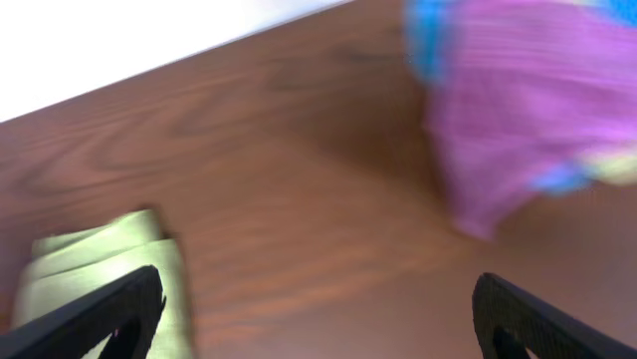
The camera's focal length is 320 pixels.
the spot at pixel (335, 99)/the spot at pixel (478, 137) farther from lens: the spot at pixel (335, 99)
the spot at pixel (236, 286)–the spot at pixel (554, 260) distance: 31.3cm
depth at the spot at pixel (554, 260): 30.9cm
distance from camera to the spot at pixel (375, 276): 31.8cm
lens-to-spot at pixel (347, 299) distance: 31.3cm
